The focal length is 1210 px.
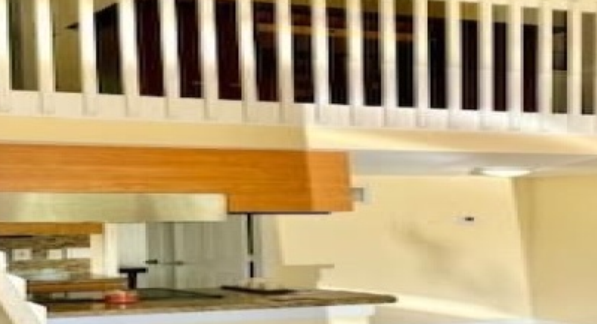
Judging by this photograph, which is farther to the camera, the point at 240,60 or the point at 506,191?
the point at 506,191

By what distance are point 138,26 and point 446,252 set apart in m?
4.69

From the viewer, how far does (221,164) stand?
267 inches

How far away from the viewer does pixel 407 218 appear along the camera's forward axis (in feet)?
37.4

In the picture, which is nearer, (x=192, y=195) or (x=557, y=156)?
(x=192, y=195)

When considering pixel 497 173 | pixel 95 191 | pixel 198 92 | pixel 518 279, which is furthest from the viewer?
pixel 518 279

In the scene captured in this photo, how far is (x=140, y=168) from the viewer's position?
654 cm

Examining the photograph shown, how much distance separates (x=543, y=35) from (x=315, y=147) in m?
1.75

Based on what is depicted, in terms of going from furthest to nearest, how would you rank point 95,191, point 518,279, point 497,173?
point 518,279, point 497,173, point 95,191

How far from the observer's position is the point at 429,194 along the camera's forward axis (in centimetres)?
1151

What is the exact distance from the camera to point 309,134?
685cm

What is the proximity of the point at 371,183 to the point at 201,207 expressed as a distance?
469cm

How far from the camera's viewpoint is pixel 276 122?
6.76 meters

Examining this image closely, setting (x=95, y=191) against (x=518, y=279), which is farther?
(x=518, y=279)

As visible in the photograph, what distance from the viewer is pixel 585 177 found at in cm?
1116

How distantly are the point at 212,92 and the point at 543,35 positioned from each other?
2.25 m

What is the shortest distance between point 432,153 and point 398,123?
0.43 m

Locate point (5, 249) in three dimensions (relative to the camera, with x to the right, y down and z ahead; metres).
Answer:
(-2.42, 0.73, 10.16)

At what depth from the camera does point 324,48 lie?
6916mm

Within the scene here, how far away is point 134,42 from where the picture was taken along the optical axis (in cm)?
647

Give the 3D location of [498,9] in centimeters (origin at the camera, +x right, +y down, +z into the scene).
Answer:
(148, -113, 893)

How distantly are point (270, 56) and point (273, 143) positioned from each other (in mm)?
1433

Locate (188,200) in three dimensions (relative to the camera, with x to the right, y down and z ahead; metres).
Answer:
(-0.61, 0.21, 6.72)
